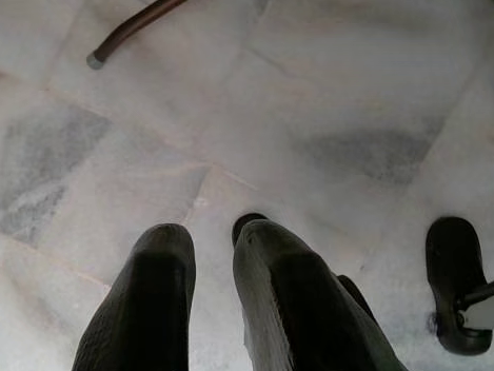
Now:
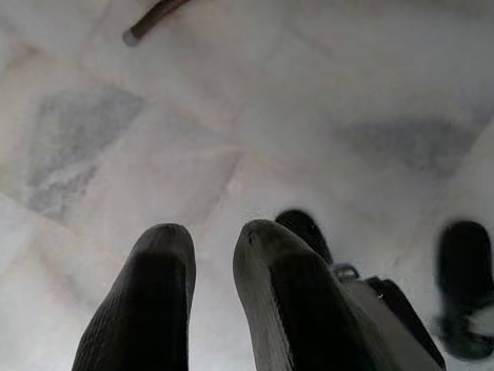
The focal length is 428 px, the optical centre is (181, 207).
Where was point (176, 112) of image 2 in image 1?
[141, 131]
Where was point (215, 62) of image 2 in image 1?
[177, 82]
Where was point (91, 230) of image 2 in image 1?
[61, 251]
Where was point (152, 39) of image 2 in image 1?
[115, 61]
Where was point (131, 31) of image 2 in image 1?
[94, 54]
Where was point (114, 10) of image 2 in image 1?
[77, 34]
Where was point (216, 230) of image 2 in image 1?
hidden
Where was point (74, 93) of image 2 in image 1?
[40, 116]
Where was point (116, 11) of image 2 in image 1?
[80, 35]
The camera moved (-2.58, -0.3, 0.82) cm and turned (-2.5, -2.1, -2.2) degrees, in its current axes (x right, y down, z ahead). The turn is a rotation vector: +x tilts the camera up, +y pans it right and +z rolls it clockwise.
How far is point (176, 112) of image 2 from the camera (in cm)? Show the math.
Match in image 1: (141, 131)
Lens distortion: small
Corrected for the turn = (141, 131) rotated by (2.5, 2.1, 2.2) degrees = (160, 111)
Disparity in x = 160 - 176 = -16 px
Pixels from centre = 160 - 181 = -21 px
Depth = (focal length * move right - pixels from centre * move ahead) / disparity = (428 * (-2.58) - (-21) * 0.82) / (-16) = (-1104.24 - (-17.22)) / (-16) = -1087.02 / (-16) = 67.9 cm
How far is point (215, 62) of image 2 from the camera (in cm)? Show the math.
Match in image 1: (177, 82)
Lens distortion: small
Corrected for the turn = (177, 82) rotated by (2.5, 2.1, 2.2) degrees = (198, 62)
Disparity in x = 198 - 215 = -17 px
Pixels from centre = 198 - 181 = 17 px
Depth = (focal length * move right - pixels from centre * move ahead) / disparity = (428 * (-2.58) - 17 * 0.82) / (-17) = (-1104.24 - 13.94) / (-17) = -1118.18 / (-17) = 65.8 cm
